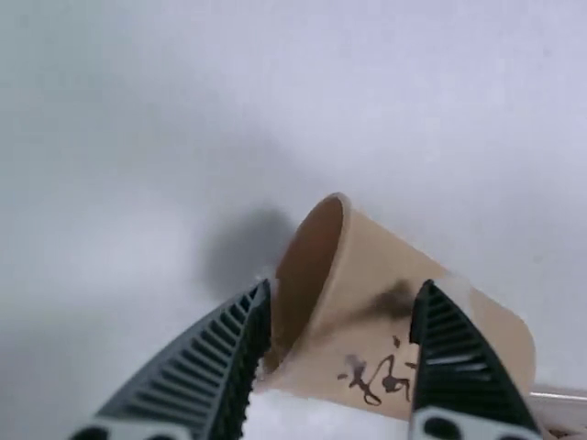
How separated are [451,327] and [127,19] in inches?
7.50

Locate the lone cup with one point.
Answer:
(394, 266)

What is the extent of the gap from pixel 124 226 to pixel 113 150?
36 mm

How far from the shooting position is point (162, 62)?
0.194 meters

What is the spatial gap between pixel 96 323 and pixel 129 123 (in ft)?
0.305

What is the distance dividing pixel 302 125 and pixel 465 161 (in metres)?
0.081

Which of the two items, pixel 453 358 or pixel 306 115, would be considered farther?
pixel 306 115

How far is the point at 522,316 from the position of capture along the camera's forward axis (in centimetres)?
20.0

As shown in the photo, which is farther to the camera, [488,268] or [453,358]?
[488,268]

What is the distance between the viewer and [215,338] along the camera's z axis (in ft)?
0.334

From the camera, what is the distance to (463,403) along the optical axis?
0.080 m

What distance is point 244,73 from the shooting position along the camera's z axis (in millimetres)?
196

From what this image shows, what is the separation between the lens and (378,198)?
0.650ft

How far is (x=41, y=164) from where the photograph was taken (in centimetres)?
19.0

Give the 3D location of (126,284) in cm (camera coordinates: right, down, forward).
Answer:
(-7.7, 3.0, 19.1)

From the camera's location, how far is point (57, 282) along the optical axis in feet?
0.619

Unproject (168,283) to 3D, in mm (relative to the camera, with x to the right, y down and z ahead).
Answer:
(-58, 30, 192)
